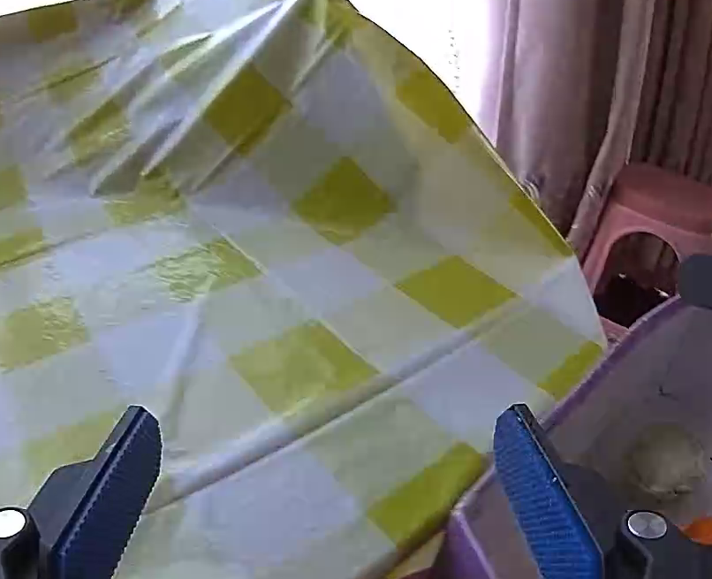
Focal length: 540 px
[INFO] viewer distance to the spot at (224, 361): 27.0 cm
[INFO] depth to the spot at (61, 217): 38.8 cm
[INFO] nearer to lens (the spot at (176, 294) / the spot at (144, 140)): the spot at (176, 294)
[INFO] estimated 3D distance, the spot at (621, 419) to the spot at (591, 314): 11.2 cm
